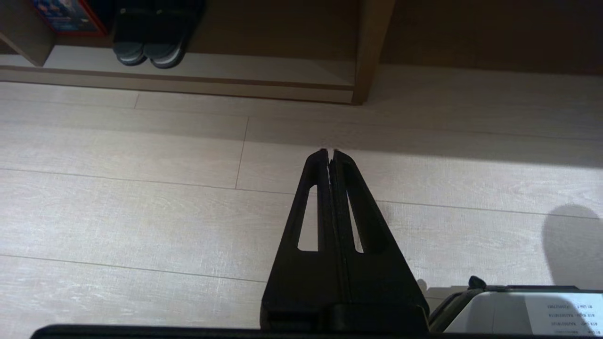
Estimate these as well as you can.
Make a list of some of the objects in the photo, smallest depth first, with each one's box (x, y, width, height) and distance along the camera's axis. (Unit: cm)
- wooden shelf: [0, 0, 394, 104], 76.4 cm
- black shoe: [144, 0, 61, 69], 76.6 cm
- black shoe: [113, 0, 42, 66], 77.0 cm

